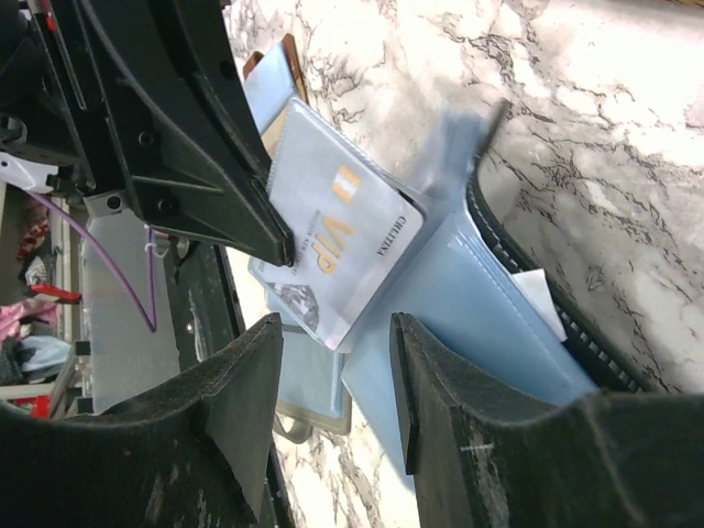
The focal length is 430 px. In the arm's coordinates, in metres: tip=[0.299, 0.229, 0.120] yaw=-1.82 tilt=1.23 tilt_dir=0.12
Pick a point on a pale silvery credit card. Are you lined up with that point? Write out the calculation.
Pale silvery credit card: pixel (353, 226)
Spot straight below the gripper: (368, 325)
Offset right in the picture ≈ 0.015 m, ignoring height (the point only appears left of the landing spot because of the viewpoint)
Offset up in the picture ≈ 0.030 m
Picture right, in the arm's axes = (cos(yaw), sin(yaw)) = (cos(-1.82), sin(-1.82)) = (-0.247, -0.969)
Picture up, in the arm's axes = (-sin(yaw), cos(yaw)) = (0.969, -0.247)
Move = offset right · picture right + offset up · picture up = 0.015 · (-0.247, -0.969) + 0.030 · (0.969, -0.247) = (0.025, -0.022) m
New position = tip + move = (0.299, 0.229) + (0.025, -0.022) = (0.324, 0.207) m
Distance to move = √(0.025² + (-0.022)²) = 0.033 m
Lined up (within 0.02 m)? 0.033 ≥ 0.02, so no
